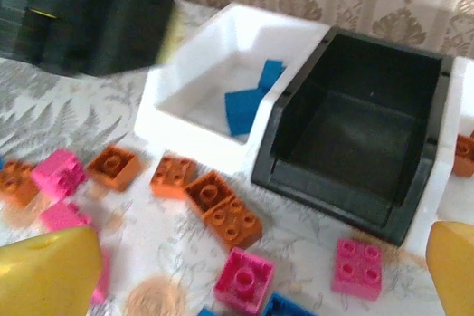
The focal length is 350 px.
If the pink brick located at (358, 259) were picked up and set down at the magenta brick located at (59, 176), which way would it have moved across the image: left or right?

left

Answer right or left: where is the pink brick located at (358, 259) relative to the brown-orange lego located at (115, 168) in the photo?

right

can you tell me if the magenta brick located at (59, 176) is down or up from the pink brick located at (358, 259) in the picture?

up

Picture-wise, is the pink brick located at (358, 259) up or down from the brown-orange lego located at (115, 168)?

down

